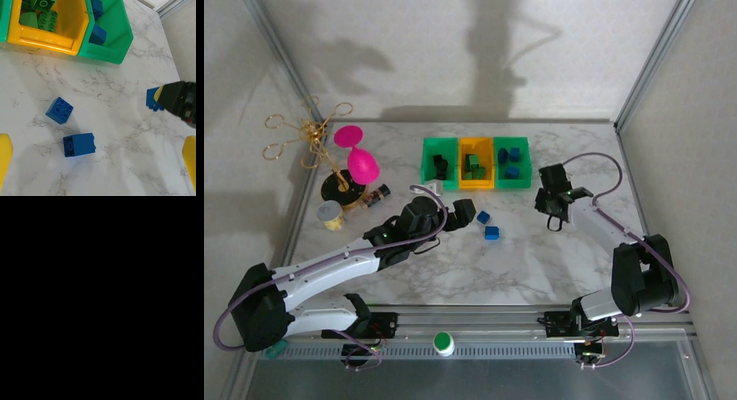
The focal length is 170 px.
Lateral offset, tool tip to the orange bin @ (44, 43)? 87 millimeters left
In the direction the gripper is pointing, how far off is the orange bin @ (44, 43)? about 207 millimeters
